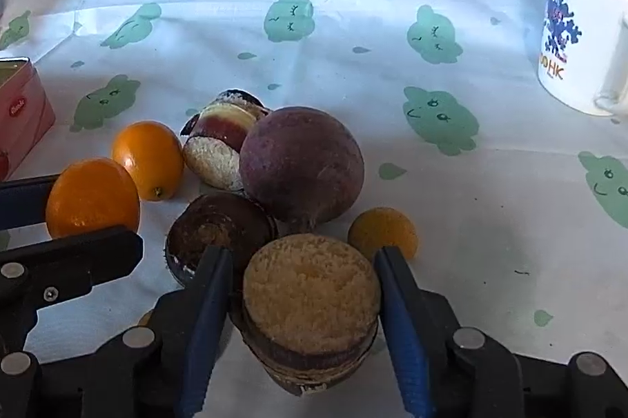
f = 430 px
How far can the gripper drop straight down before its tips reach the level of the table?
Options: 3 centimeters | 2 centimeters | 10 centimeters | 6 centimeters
3 centimeters
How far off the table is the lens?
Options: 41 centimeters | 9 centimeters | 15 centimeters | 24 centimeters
15 centimeters
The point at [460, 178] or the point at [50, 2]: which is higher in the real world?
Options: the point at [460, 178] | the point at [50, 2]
the point at [50, 2]
